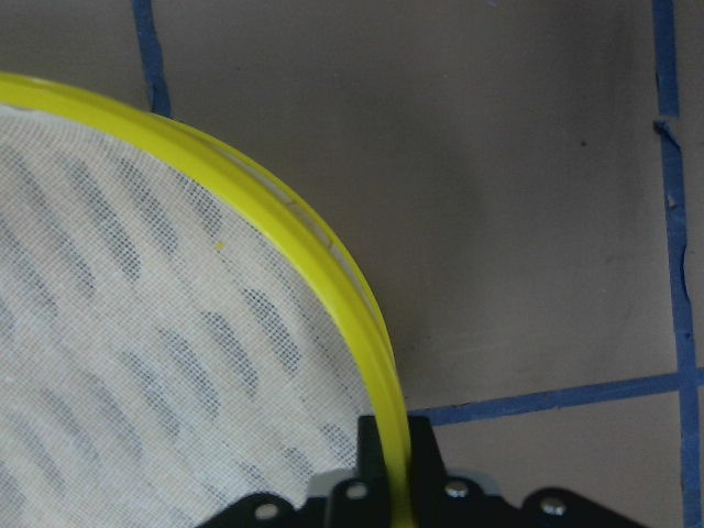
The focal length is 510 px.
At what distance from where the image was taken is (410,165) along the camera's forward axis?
0.245 metres

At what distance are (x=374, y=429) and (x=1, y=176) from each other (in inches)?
4.94

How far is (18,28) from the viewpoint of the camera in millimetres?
232

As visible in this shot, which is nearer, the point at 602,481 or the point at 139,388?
the point at 139,388

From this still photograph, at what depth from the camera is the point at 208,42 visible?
0.771 feet

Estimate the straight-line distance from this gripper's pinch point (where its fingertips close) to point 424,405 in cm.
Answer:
10.4

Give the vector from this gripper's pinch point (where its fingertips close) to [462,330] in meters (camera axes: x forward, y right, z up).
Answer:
(0.096, 0.041, 0.025)

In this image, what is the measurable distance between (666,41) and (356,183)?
0.531 ft

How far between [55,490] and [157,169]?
0.111 metres

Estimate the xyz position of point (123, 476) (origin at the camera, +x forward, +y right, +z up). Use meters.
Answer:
(0.163, -0.075, -0.069)

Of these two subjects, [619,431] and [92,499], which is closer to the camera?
[92,499]

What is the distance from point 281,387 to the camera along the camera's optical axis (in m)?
0.154

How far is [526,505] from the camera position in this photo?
0.353 feet

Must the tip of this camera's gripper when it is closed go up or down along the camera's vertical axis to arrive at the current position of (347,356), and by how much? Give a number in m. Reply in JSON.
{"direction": "up", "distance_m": 0.033}

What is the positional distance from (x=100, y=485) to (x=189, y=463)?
0.101ft

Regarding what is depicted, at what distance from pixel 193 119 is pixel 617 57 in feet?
0.667

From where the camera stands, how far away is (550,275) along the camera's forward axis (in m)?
0.254

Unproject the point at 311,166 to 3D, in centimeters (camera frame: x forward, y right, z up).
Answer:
(24.4, -2.2, 4.5)

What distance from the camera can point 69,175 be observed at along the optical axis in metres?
0.138

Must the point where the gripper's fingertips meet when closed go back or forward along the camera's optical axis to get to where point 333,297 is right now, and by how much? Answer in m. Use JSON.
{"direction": "back", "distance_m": 0.044}

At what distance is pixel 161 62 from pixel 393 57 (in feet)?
0.354

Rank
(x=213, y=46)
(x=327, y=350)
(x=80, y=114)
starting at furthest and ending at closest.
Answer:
(x=213, y=46) → (x=327, y=350) → (x=80, y=114)

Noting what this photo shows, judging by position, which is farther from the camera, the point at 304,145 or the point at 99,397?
the point at 304,145

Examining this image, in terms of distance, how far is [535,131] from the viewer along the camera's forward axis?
24.4 centimetres

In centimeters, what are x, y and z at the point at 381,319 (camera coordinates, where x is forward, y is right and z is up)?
(18.9, 0.8, -2.2)

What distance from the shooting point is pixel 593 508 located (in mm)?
104

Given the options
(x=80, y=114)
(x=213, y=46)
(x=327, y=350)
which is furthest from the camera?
(x=213, y=46)
